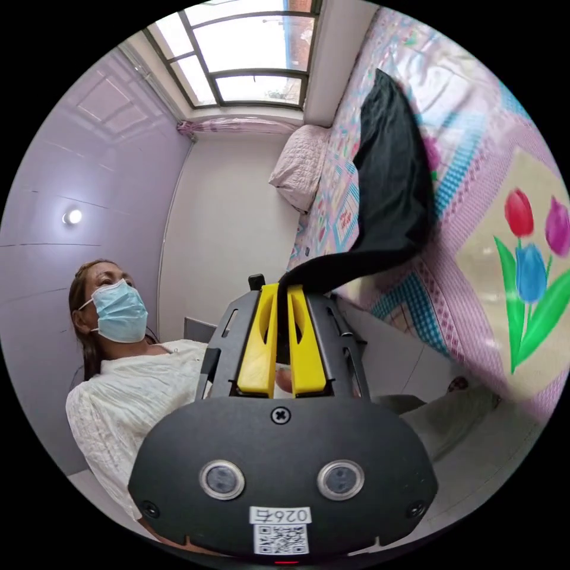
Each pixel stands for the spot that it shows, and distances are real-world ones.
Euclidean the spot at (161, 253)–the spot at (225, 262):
1.068 m.
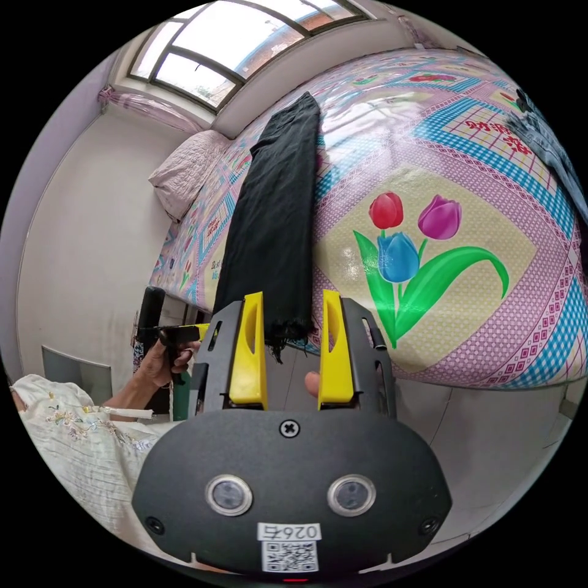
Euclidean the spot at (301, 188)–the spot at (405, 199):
0.174 m.
